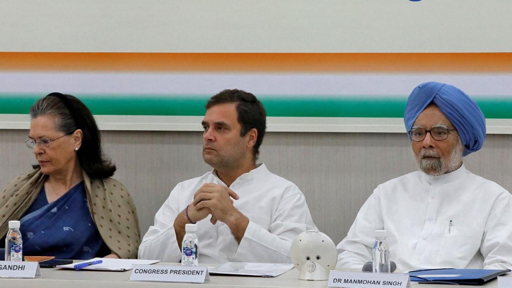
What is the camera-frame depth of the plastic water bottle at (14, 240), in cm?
565.3
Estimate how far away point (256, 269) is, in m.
5.578
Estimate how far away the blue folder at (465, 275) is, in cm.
538.6
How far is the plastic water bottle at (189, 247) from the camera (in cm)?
554.2
